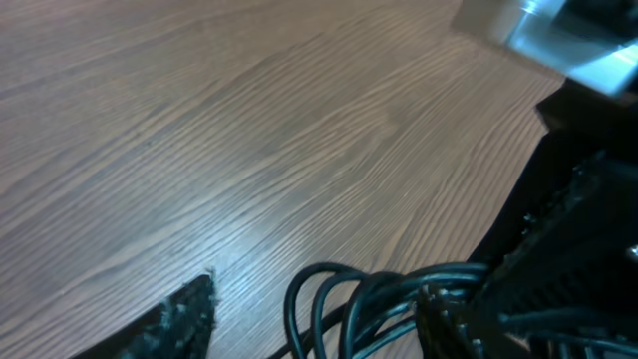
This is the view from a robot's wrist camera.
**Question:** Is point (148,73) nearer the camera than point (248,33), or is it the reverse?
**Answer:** Point (148,73)

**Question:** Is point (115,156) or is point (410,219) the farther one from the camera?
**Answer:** Point (410,219)

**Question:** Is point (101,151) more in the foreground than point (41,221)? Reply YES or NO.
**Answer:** NO

